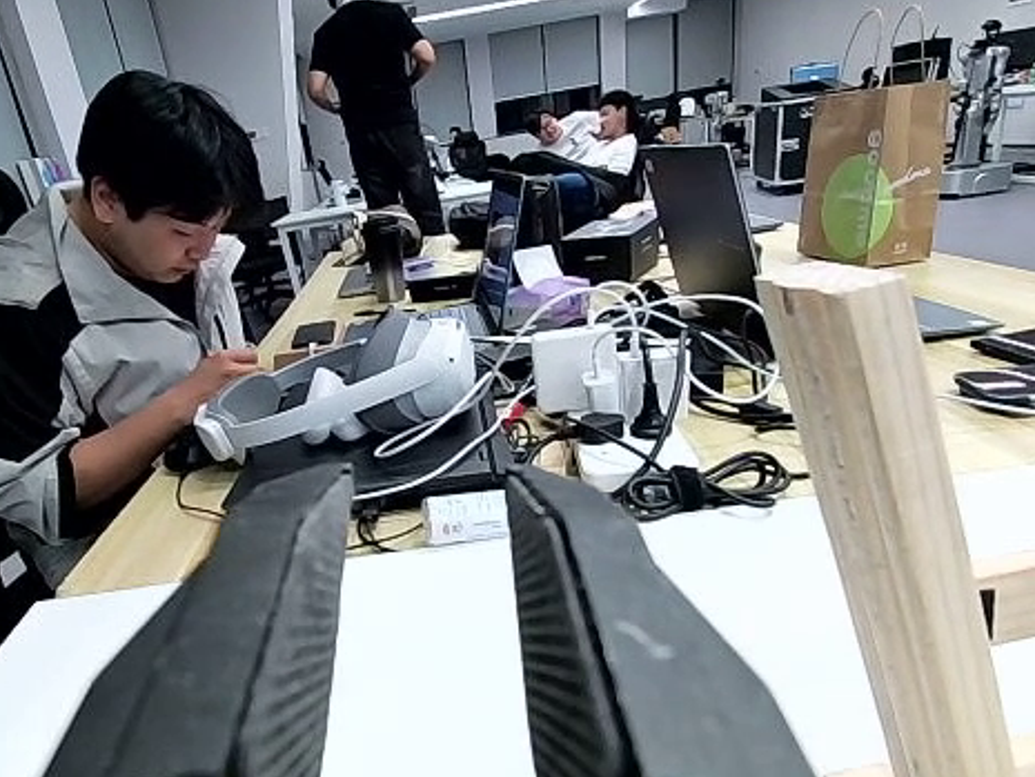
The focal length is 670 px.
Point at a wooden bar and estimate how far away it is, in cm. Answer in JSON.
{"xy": [842, 319], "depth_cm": 15.8}
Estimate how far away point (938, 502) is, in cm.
16.8
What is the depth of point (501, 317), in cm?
103.9
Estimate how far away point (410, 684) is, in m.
0.382
